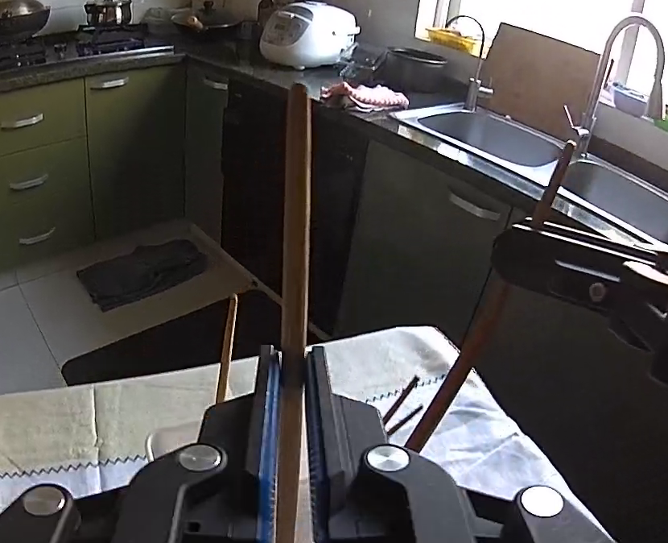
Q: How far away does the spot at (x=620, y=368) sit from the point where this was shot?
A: around 85.8 centimetres
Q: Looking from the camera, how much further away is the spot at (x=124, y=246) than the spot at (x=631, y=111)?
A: around 72.5 centimetres
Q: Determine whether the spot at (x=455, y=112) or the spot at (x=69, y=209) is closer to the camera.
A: the spot at (x=455, y=112)
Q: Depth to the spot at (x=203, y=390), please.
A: around 52.4 centimetres
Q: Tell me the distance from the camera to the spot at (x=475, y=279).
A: around 108.3 centimetres
